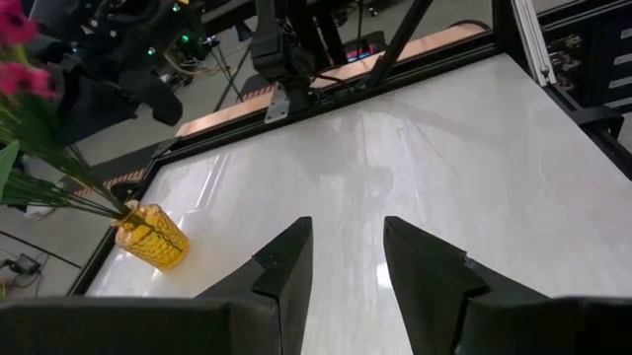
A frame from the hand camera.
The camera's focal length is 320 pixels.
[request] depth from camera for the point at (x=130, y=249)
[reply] around 441 millimeters
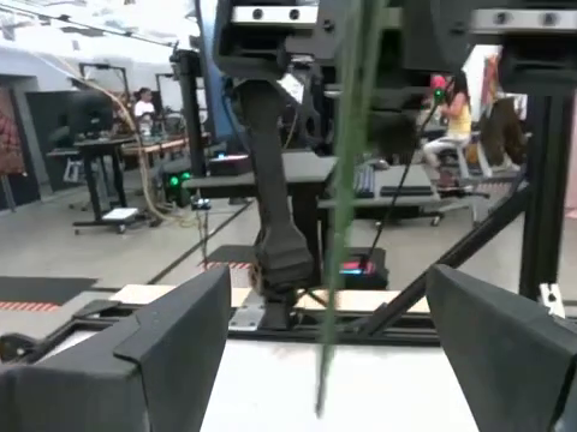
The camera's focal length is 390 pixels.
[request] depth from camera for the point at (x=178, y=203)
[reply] around 4667 millimeters
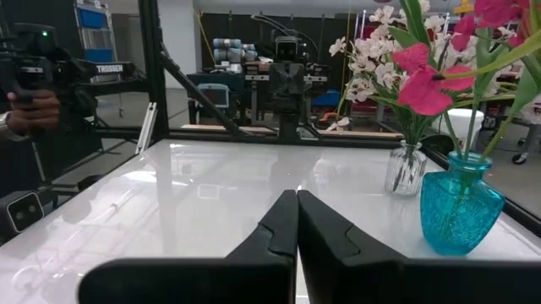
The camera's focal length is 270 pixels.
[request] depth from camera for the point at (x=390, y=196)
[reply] around 493 millimeters
